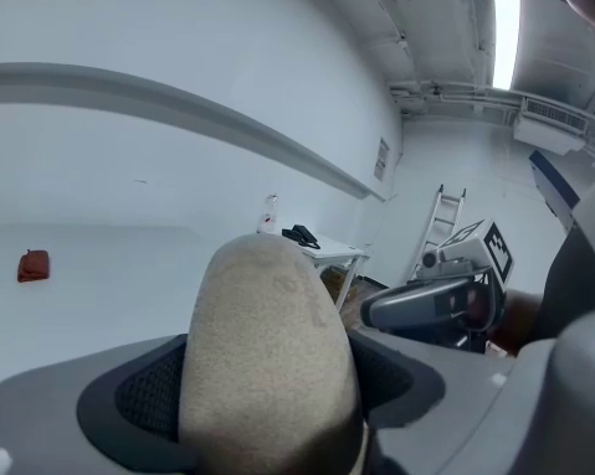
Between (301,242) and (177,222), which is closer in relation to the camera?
(177,222)

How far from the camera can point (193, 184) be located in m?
1.016

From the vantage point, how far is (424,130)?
2845 millimetres

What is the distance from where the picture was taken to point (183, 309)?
350 millimetres

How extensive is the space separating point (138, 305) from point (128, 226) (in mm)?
733

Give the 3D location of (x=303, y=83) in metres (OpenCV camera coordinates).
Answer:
(0.077, -1.178, 1.228)

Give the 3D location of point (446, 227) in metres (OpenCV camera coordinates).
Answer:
(2.396, -0.183, 2.666)

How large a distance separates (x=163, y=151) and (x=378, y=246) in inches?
133.97

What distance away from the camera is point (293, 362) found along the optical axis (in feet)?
0.209

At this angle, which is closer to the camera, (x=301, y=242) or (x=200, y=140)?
(x=200, y=140)

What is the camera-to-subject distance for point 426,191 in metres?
2.871

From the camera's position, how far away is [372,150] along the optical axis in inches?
90.31

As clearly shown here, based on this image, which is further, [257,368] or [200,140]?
[200,140]

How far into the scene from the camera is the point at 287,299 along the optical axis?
8.2 cm

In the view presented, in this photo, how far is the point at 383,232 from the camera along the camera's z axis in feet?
10.855

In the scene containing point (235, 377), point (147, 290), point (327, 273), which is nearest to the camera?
point (235, 377)

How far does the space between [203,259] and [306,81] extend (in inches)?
58.82

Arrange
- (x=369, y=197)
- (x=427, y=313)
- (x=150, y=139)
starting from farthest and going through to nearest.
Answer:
(x=369, y=197) > (x=150, y=139) > (x=427, y=313)

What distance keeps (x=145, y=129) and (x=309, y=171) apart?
1361mm

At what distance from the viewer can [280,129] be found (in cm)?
119.3

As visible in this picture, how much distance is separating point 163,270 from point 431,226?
3.398 meters

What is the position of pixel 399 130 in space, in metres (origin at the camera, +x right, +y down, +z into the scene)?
(1.817, -1.875, 2.935)

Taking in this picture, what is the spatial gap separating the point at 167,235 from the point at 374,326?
38.11 inches
